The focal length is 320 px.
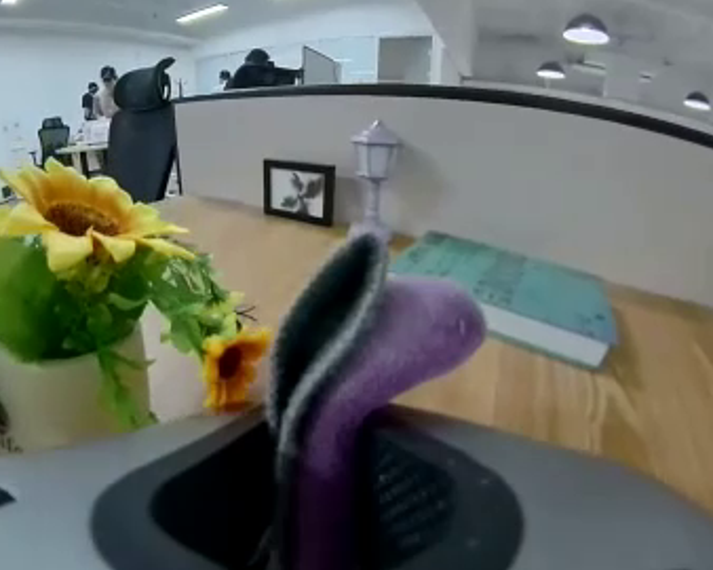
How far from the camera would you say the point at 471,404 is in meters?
0.249

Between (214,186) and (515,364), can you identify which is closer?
(515,364)

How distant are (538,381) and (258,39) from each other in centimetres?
622.5

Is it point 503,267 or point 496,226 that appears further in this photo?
point 496,226

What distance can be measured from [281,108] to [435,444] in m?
0.616

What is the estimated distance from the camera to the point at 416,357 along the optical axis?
3.71 inches

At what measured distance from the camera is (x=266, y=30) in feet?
14.007

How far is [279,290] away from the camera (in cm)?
37.3

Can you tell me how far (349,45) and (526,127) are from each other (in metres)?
5.183

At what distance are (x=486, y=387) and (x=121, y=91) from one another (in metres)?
1.328

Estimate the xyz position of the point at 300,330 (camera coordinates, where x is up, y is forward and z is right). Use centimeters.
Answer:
(-1.4, 9.4, -1.7)

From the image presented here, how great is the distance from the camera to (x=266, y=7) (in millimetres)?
3878

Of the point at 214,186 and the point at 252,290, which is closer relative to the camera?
the point at 252,290

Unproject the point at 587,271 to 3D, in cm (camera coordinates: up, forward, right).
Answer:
(1.2, 46.0, 36.9)

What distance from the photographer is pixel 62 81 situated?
3.044 metres

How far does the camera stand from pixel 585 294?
35.7 cm

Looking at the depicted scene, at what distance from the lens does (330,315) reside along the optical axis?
0.315 ft
